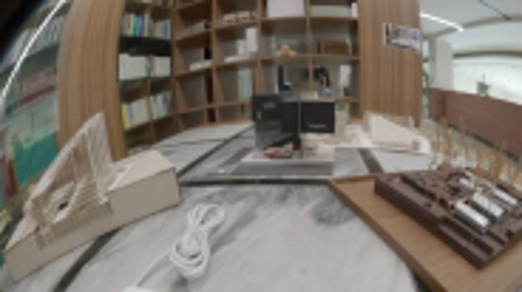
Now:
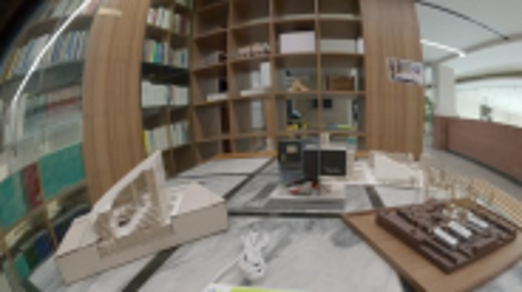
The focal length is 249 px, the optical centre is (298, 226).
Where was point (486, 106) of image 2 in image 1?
[483, 83]
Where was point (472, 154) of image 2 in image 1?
[470, 128]
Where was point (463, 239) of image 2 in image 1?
[493, 219]
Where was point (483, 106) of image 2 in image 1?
[481, 83]
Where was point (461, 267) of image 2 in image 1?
[495, 260]
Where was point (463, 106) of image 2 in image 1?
[460, 81]
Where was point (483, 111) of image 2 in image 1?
[480, 88]
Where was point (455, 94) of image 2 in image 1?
[452, 69]
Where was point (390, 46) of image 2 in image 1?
[385, 12]
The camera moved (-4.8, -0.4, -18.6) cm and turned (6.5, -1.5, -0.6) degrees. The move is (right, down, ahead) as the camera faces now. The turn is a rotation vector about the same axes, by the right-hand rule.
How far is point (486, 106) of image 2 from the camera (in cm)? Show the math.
In image 1: (483, 83)
Lens distortion: too large to triangulate
Depth ≈ 477.8 cm
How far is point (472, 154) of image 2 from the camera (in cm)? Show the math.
In image 1: (470, 128)
Lens distortion: too large to triangulate
Depth ≈ 520.6 cm
